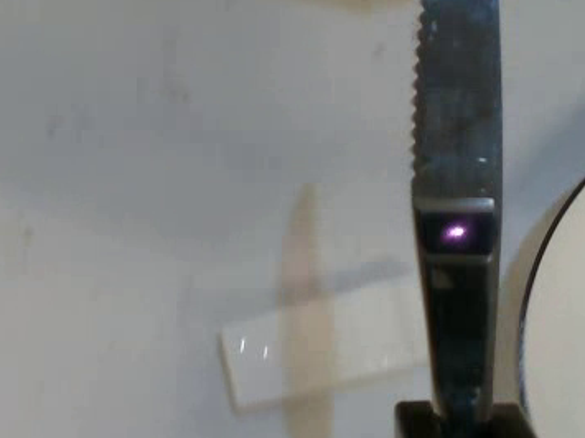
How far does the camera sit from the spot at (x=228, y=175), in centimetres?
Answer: Roughly 38 centimetres.
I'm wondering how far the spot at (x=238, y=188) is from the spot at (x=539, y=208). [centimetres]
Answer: Around 11 centimetres.
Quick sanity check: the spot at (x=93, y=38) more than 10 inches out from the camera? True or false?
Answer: True.
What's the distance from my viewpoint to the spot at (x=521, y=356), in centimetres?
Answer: 33 centimetres.
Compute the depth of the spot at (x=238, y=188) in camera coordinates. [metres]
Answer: Somewhere near 0.38 metres.
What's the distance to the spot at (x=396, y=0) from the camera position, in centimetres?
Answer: 39 centimetres, roughly.
